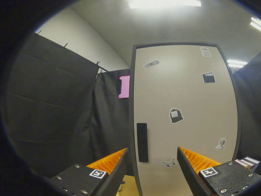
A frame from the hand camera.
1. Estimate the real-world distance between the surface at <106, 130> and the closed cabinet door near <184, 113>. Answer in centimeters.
~85.7 cm
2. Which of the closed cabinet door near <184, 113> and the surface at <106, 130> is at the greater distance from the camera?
The surface at <106, 130>
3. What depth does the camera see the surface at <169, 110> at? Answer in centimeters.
~26.7 cm
